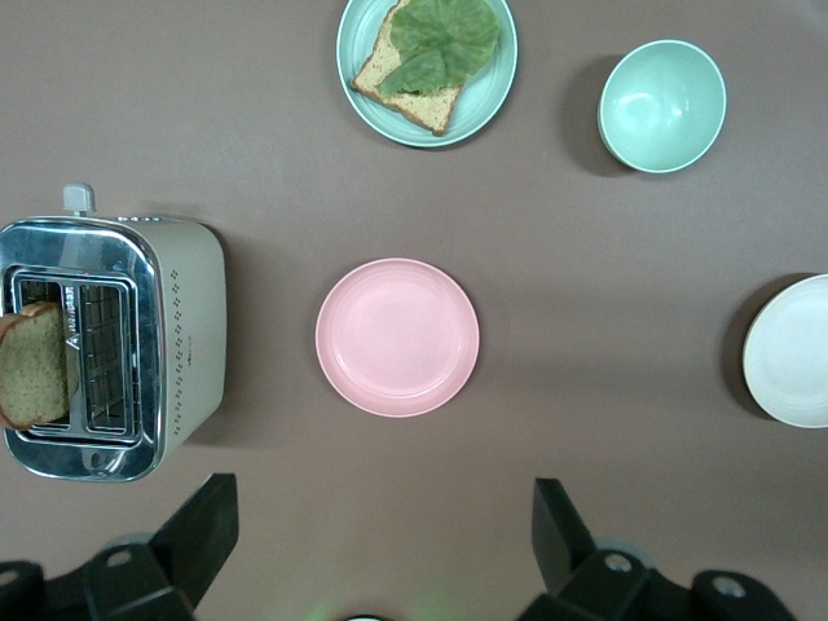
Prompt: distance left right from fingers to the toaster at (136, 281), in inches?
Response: 9.4 in to the left.

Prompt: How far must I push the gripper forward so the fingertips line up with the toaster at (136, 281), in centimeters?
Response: Around 28.2 cm.

